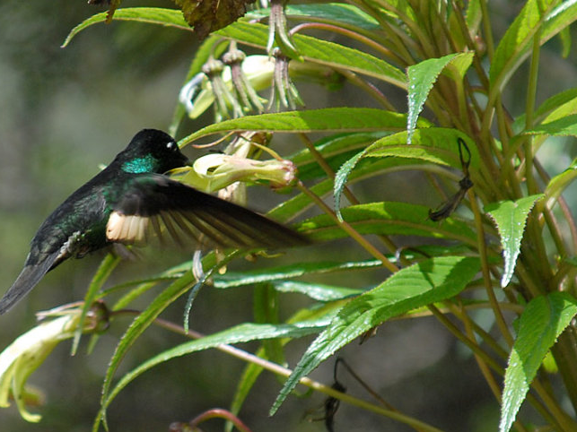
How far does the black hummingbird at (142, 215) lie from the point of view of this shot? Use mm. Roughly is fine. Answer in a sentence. It's 547 mm away.
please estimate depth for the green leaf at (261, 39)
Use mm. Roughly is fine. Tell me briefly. Maybe 488 mm.
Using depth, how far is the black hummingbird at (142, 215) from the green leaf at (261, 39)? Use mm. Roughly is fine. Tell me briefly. Somewhere around 101 mm.
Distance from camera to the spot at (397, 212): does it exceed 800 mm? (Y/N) N
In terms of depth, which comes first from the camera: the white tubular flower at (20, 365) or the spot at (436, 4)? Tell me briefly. The spot at (436, 4), by the look of it.
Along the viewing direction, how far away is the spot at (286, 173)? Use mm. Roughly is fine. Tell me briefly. About 476 mm from the camera.
